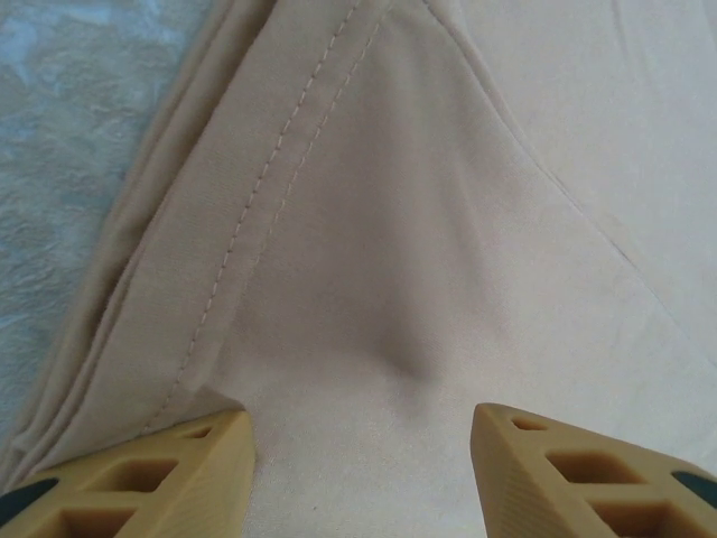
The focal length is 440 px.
Tell me the distance from the camera to the point at [494, 192]. In inches, please.
About 4.6 inches.
Which is farther out, the point at [667, 464] or the point at [596, 332]?
The point at [596, 332].
What distance separates the point at [596, 332] from the point at [667, 464]? In inches, please.
About 3.8 inches.
Tell me the distance from the viewpoint to the point at [75, 157]. In inches, please.
About 2.8 inches.
